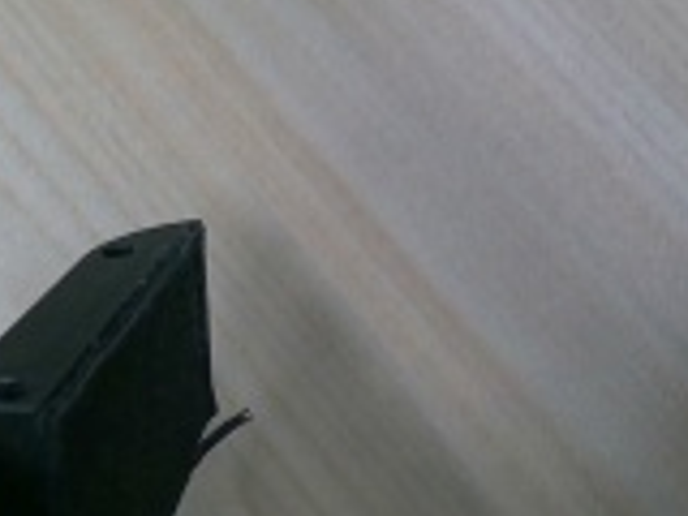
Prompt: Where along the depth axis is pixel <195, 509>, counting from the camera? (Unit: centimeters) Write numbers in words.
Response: Eleven centimetres

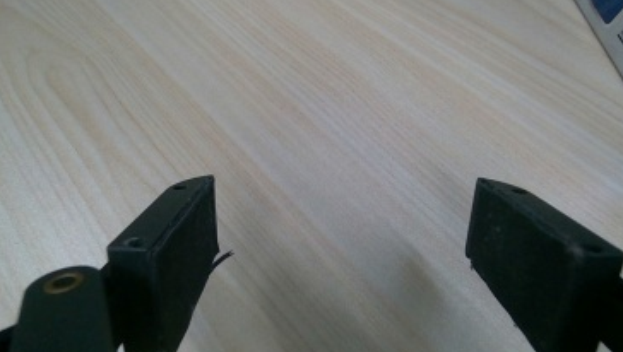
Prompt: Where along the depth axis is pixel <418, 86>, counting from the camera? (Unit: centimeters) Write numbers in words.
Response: Fifteen centimetres

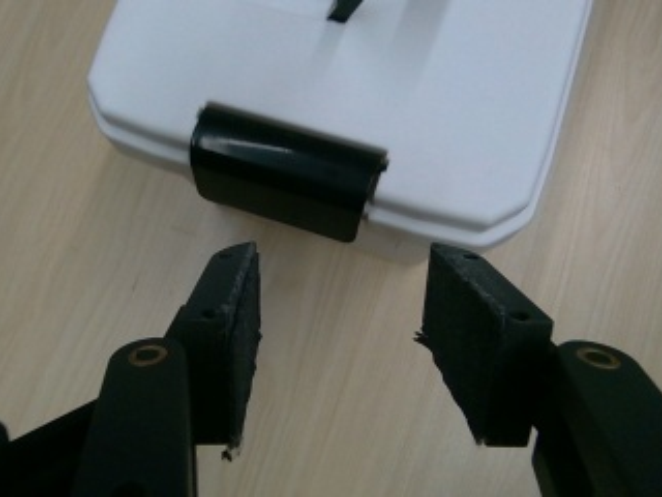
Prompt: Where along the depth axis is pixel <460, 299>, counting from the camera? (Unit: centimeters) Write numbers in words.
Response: Nine centimetres

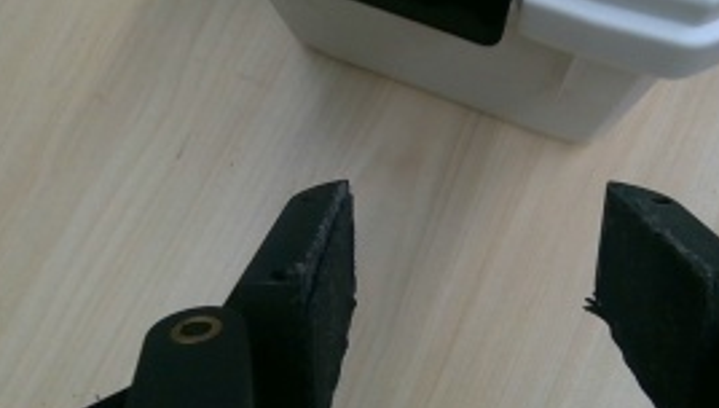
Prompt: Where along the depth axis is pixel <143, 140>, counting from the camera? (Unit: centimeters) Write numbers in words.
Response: Twenty-nine centimetres

